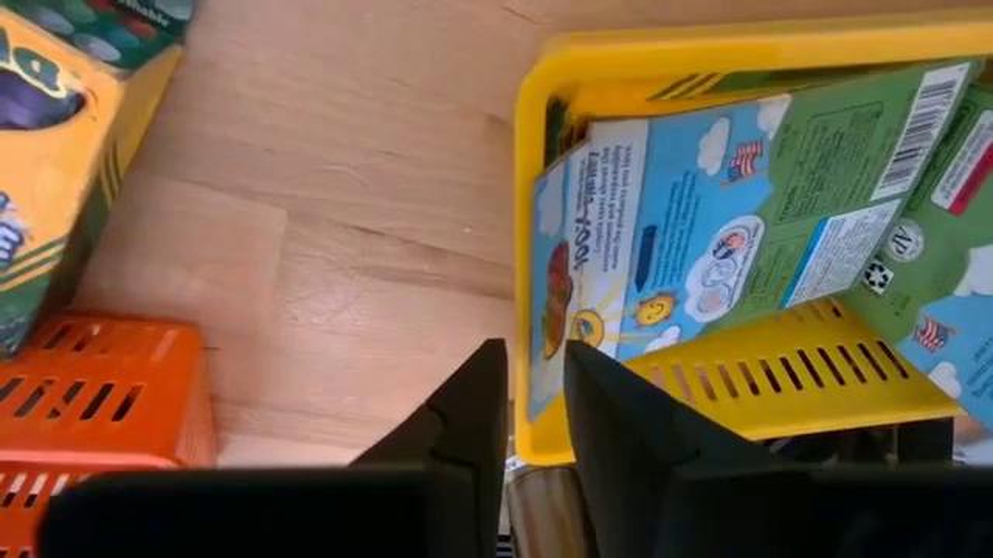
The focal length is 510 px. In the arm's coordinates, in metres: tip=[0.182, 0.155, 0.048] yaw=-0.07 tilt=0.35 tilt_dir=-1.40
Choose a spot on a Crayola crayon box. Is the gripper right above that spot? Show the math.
Crayola crayon box: at (90, 51)
Where the gripper would land: (511, 208)
Offset right in the image ≈ -0.084 m
Offset up in the image ≈ 0.056 m
Image right, in the arm's axes = (cos(yaw), sin(yaw)) = (cos(-0.07), sin(-0.07)) = (0.998, -0.070)
Image up, in the arm's axes = (-sin(yaw), cos(yaw)) = (0.070, 0.998)
Move = offset right * image right + offset up * image up = -0.084 * (0.998, -0.070) + 0.056 * (0.070, 0.998) = (-0.080, 0.062) m
New position = tip + move = (0.182, 0.155) + (-0.080, 0.062) = (0.102, 0.217) m
Length of the move = sqrt((-0.080)^2 + 0.062^2) = 0.101 m
Lined up (within 0.02 m)? 0.101 >= 0.02, so no
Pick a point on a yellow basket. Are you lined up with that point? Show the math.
Yellow basket: at (801, 374)
Where the gripper would land: (511, 208)
Offset right in the image ≈ 0.085 m
Offset up in the image ≈ -0.036 m
Image right, in the arm's axes = (cos(yaw), sin(yaw)) = (cos(-0.07), sin(-0.07)) = (0.998, -0.070)
Image up, in the arm's axes = (-sin(yaw), cos(yaw)) = (0.070, 0.998)
Move = offset right * image right + offset up * image up = 0.085 * (0.998, -0.070) + (-0.036) * (0.070, 0.998) = (0.082, -0.042) m
New position = tip + move = (0.182, 0.155) + (0.082, -0.042) = (0.264, 0.113) m
Length of the move = sqrt(0.082^2 + (-0.042)^2) = 0.092 m
Lined up (within 0.02 m)? 0.092 >= 0.02, so no
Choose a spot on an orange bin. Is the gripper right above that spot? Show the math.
Orange bin: at (104, 400)
Where the gripper would land: (511, 208)
Offset right in the image ≈ -0.117 m
Offset up in the image ≈ -0.032 m
Image right, in the arm's axes = (cos(yaw), sin(yaw)) = (cos(-0.07), sin(-0.07)) = (0.998, -0.070)
Image up, in the arm's axes = (-sin(yaw), cos(yaw)) = (0.070, 0.998)
Move = offset right * image right + offset up * image up = -0.117 * (0.998, -0.070) + (-0.032) * (0.070, 0.998) = (-0.119, -0.024) m
New position = tip + move = (0.182, 0.155) + (-0.119, -0.024) = (0.063, 0.131) m
Length of the move = sqrt((-0.119)^2 + (-0.024)^2) = 0.121 m
Lined up (within 0.02 m)? 0.121 >= 0.02, so no
